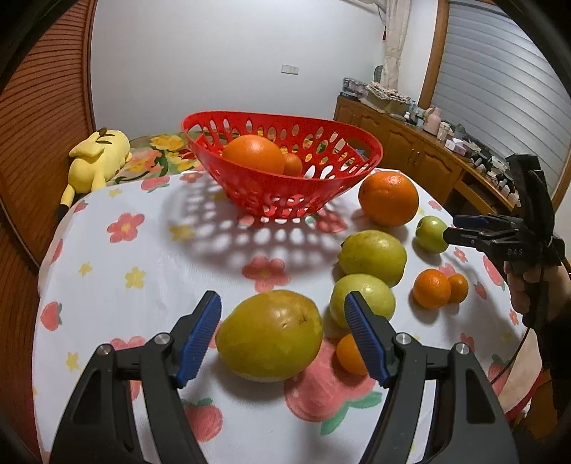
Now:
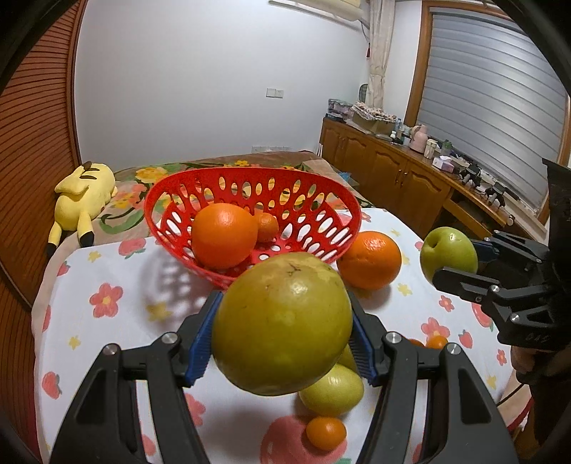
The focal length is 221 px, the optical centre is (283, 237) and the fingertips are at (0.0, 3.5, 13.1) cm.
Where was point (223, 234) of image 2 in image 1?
[253, 159]
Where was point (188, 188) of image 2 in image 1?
[217, 126]
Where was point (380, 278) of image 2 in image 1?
[398, 214]
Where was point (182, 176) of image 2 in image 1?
[211, 114]
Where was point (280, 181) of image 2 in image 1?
[304, 127]
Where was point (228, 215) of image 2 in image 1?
[258, 143]
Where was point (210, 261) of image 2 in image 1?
[240, 180]
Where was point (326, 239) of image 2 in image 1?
[348, 175]
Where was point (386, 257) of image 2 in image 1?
[405, 191]
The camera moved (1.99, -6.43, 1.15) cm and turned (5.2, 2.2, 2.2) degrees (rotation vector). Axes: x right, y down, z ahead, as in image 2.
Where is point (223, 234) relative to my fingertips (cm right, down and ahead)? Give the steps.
Match in image 1: (253, 159)
Lens distortion: too large to triangulate
Estimated depth: about 23.9 cm
Right of the camera: about -6.7 cm
Down from the camera: about -0.3 cm
Offset = (right, down, depth) - fingertips = (-6.7, -0.3, 23.9) - (0.0, 3.5, 13.1) = (-6.7, -3.8, 10.8) cm
Is that point where the fingertips would close? no
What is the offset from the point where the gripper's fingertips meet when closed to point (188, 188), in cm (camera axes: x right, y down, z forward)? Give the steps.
Match in image 1: (217, 126)
Lens distortion: too large to triangulate
Estimated depth: about 28.6 cm
Right of the camera: about -13.5 cm
Down from the camera: about -6.9 cm
Offset = (right, down, depth) - fingertips = (-13.5, -6.9, 28.6) - (0.0, 3.5, 13.1) = (-13.5, -10.4, 15.5) cm
Is that point where the fingertips would close? no
